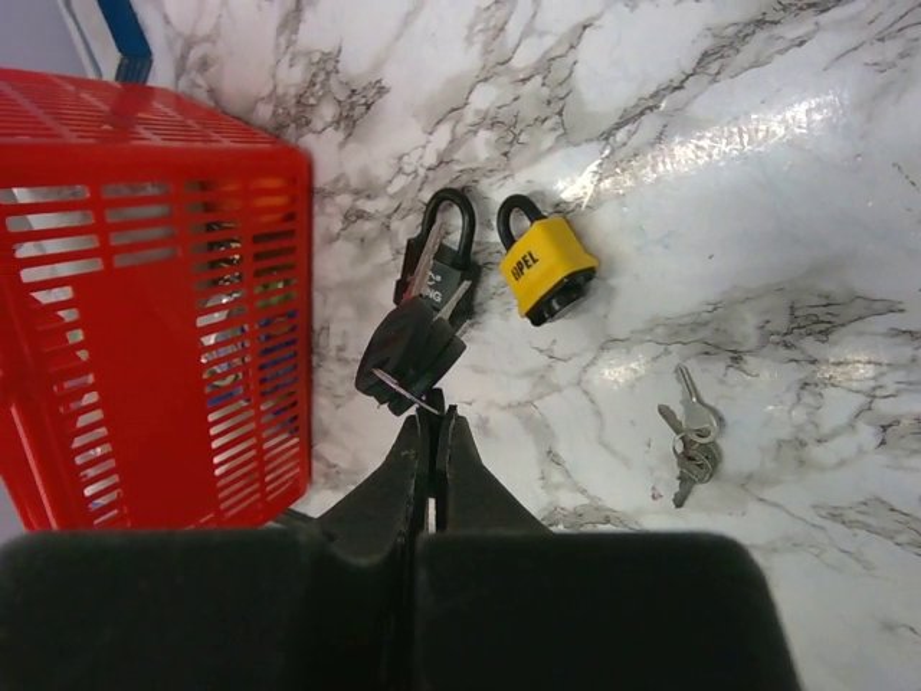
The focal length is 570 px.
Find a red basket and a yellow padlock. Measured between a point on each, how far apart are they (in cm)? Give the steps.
Red basket: pixel (154, 216), depth ~ 36.5 cm
Yellow padlock: pixel (549, 269), depth ~ 28.7 cm
Gap in the image plane ~ 24.9 cm
Depth gap = 36.5 - 28.7 = 7.8 cm
Total distance = sqrt(gap in the image plane**2 + depth gap**2) = sqrt(24.9**2 + 7.8**2) = 26.1 cm
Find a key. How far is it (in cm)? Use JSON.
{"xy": [701, 423], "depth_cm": 28.3}
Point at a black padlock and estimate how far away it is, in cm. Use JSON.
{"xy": [452, 267], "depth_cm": 34.6}
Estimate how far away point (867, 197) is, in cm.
21.0
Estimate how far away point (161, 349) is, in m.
0.409
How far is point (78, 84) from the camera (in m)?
0.463
